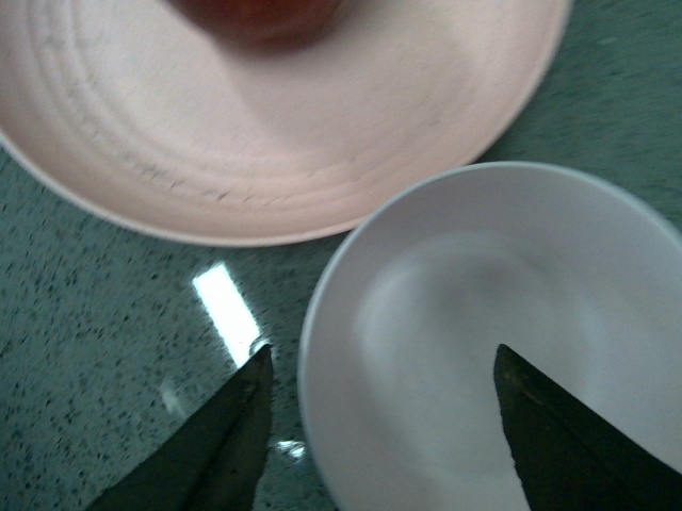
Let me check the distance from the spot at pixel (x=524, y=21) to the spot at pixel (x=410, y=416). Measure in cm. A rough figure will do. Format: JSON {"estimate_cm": 15}
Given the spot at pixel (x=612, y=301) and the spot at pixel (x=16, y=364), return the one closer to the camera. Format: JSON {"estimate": "spot at pixel (x=612, y=301)"}
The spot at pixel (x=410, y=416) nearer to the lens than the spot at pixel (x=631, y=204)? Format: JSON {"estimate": false}
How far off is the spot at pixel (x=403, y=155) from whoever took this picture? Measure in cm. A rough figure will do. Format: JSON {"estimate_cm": 16}
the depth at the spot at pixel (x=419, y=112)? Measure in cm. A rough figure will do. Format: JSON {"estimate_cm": 17}
